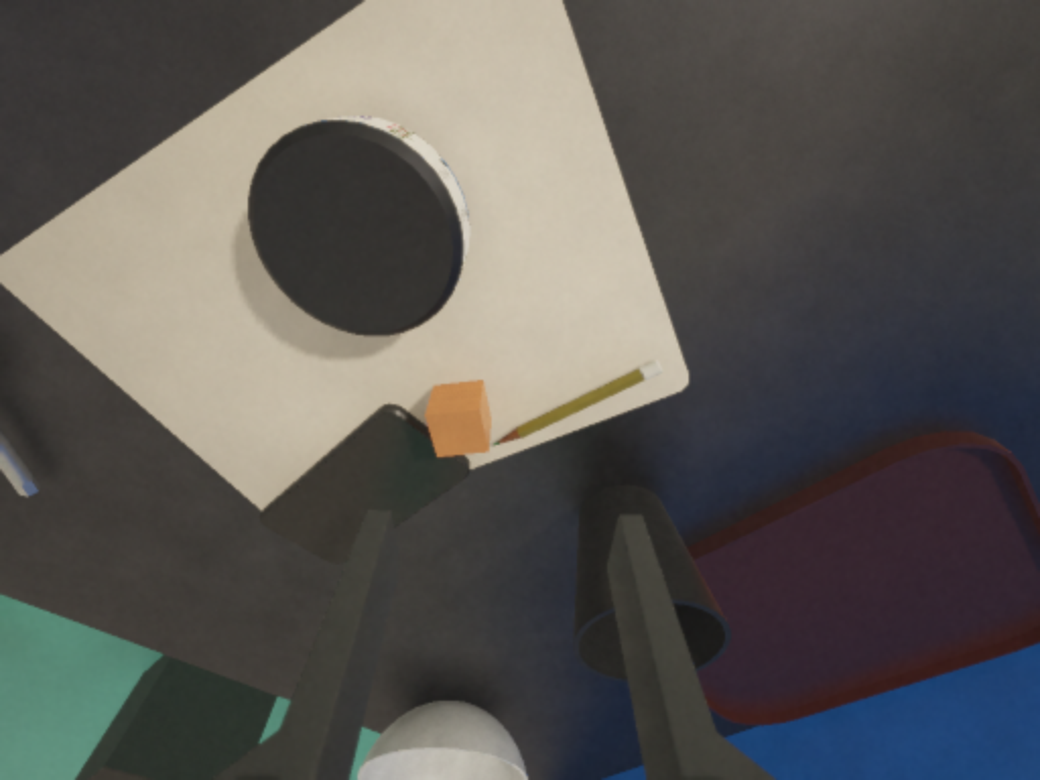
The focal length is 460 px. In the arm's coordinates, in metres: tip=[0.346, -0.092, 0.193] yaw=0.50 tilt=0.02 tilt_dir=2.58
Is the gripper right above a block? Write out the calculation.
Block: at (460, 419)
Where the gripper would land: (513, 302)
Gap right in the image ≈ -0.026 m
Gap up in the image ≈ -0.053 m
Image right, in the arm's axes = (cos(yaw), sin(yaw)) = (cos(0.50), sin(0.50)) = (0.878, 0.479)
Image up, in the arm's axes = (-sin(yaw), cos(yaw)) = (-0.479, 0.878)
Move = gap right × image right + gap up × image up = -0.026 × (0.878, 0.479) + (-0.053) × (-0.479, 0.878) = (0.003, -0.059) m
Target = tip + move = (0.346, -0.092) + (0.003, -0.059) = (0.349, -0.151) m
Distance to move = √(0.003² + (-0.059)²) = 0.059 m
Lined up (within 0.02 m)? 0.059 ≥ 0.02, so no
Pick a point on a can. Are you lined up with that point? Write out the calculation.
Can: at (360, 224)
Where the gripper would land: (513, 302)
Gap right in the image ≈ -0.060 m
Gap up in the image ≈ 0.045 m
Image right, in the arm's axes = (cos(yaw), sin(yaw)) = (cos(0.50), sin(0.50)) = (0.878, 0.479)
Image up, in the arm's axes = (-sin(yaw), cos(yaw)) = (-0.479, 0.878)
Move = gap right × image right + gap up × image up = -0.060 × (0.878, 0.479) + 0.045 × (-0.479, 0.878) = (-0.074, 0.011) m
Target = tip + move = (0.346, -0.092) + (-0.074, 0.011) = (0.272, -0.081) m
Distance to move = √((-0.074)² + 0.011²) = 0.075 m
Lined up (within 0.02 m)? 0.075 ≥ 0.02, so no
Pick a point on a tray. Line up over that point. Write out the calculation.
Tray: at (874, 579)
Where the gripper would land: (513, 302)
Gap right in the image ≈ 0.282 m
Gap up in the image ≈ -0.216 m
Image right, in the arm's axes = (cos(yaw), sin(yaw)) = (cos(0.50), sin(0.50)) = (0.878, 0.479)
Image up, in the arm's axes = (-sin(yaw), cos(yaw)) = (-0.479, 0.878)
Move = gap right × image right + gap up × image up = 0.282 × (0.878, 0.479) + (-0.216) × (-0.479, 0.878) = (0.351, -0.055) m
Target = tip + move = (0.346, -0.092) + (0.351, -0.055) = (0.697, -0.147) m
Distance to move = √(0.351² + (-0.055)²) = 0.355 m
Already lined up (within 0.02 m)? 0.355 ≥ 0.02, so no
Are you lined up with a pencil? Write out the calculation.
Pencil: at (583, 401)
Where the gripper would land: (513, 302)
Gap right in the image ≈ 0.041 m
Gap up in the image ≈ -0.054 m
Image right, in the arm's axes = (cos(yaw), sin(yaw)) = (cos(0.50), sin(0.50)) = (0.878, 0.479)
Image up, in the arm's axes = (-sin(yaw), cos(yaw)) = (-0.479, 0.878)
Move = gap right × image right + gap up × image up = 0.041 × (0.878, 0.479) + (-0.054) × (-0.479, 0.878) = (0.062, -0.028) m
Target = tip + move = (0.346, -0.092) + (0.062, -0.028) = (0.408, -0.120) m
Distance to move = √(0.062² + (-0.028)²) = 0.068 m
Lined up (within 0.02 m)? 0.068 ≥ 0.02, so no
